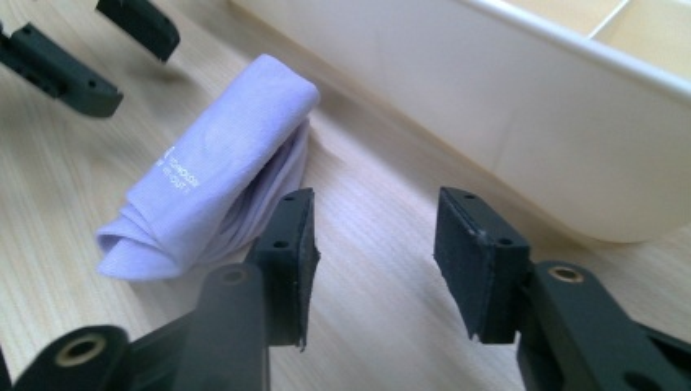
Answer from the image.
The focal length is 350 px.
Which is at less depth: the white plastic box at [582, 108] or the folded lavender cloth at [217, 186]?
white plastic box
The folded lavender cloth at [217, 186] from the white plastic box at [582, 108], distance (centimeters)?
11.6
